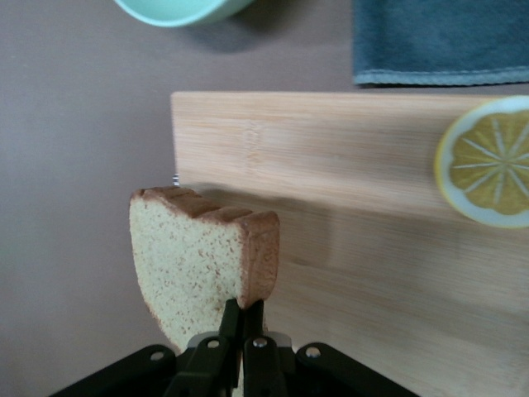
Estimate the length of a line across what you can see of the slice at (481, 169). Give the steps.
True size ≈ 5.4 cm
Opposite edges: (481, 106), (481, 222)
Size in the image = 222 - 106 = 116 px
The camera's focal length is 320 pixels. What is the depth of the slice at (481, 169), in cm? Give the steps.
Depth = focal length × true size / size in the image = 320 × 5.4 / 116 = 14.9 cm
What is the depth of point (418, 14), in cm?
15.1
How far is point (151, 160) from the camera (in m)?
0.273
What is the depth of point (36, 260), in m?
0.445
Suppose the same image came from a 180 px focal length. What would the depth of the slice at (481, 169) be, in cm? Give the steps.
Depth = focal length × true size / size in the image = 180 × 5.4 / 116 = 8.4 cm
